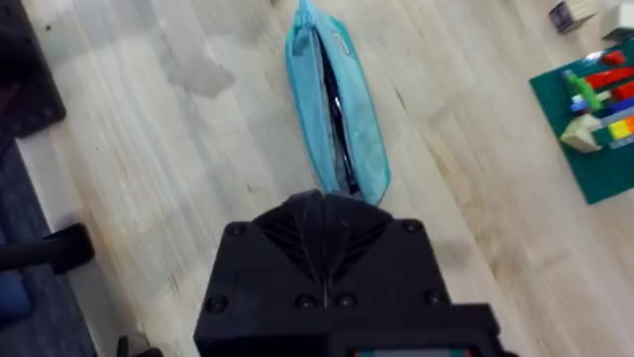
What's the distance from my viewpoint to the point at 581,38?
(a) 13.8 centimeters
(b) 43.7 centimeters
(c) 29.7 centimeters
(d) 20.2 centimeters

(b)

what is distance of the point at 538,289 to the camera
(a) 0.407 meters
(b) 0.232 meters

(a)

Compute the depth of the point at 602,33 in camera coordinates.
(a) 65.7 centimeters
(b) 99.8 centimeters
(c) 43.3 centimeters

(c)

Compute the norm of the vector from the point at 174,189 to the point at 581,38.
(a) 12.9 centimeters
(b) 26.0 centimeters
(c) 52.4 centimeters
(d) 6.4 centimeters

(c)

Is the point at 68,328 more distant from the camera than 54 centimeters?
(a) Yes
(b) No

(a)

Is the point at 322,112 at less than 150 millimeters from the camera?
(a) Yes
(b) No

(b)

